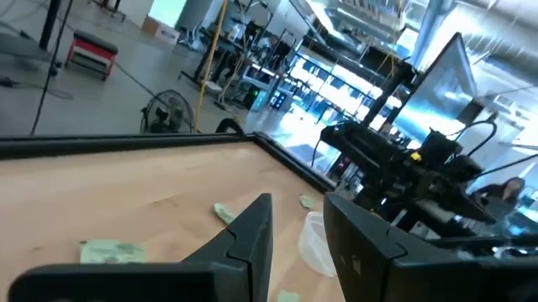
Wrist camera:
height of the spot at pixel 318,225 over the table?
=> about 30 mm
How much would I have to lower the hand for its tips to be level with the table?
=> about 190 mm
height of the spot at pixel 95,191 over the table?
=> about 0 mm
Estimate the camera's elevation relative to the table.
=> about 231 mm
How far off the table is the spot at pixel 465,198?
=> about 208 mm
